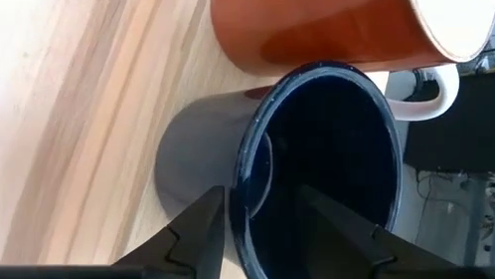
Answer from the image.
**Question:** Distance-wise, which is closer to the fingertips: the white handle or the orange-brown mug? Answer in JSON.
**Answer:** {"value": "orange-brown mug"}

